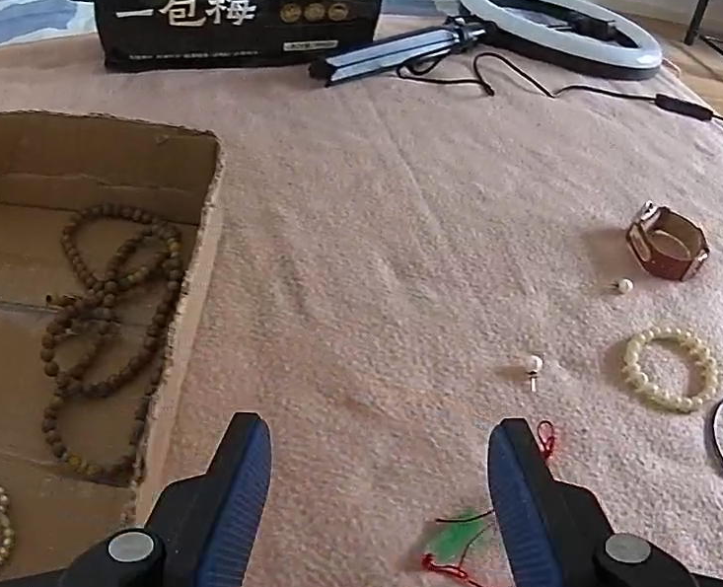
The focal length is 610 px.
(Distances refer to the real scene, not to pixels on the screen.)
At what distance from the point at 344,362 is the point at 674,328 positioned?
0.196m

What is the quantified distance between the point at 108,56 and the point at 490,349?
39.3cm

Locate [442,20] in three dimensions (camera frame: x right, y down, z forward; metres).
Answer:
(0.088, -0.300, 0.618)

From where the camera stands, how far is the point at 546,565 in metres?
0.074

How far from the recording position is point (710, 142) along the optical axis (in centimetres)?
52.1

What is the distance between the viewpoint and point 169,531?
8.2cm

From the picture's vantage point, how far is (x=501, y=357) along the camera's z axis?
30.1cm

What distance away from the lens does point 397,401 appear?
274mm

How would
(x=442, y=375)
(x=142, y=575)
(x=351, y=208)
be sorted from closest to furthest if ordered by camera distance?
(x=142, y=575), (x=442, y=375), (x=351, y=208)

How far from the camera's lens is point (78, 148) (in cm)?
30.3

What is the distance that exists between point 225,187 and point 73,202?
0.312ft

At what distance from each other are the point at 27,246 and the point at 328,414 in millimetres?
191

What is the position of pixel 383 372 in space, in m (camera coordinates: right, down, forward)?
(0.010, 0.037, 0.284)

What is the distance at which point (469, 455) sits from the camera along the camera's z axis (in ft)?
0.850

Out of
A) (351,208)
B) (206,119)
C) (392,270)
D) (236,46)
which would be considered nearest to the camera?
(392,270)

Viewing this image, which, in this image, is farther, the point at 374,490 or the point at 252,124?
the point at 252,124

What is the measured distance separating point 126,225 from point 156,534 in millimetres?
274

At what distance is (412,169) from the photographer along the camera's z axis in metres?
0.407

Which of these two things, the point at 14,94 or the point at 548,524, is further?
the point at 14,94

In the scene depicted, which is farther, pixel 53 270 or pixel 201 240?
pixel 53 270

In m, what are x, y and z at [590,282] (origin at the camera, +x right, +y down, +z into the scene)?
(0.138, -0.006, 0.350)

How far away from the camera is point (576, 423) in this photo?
277 mm

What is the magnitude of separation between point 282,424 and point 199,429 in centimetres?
3.6
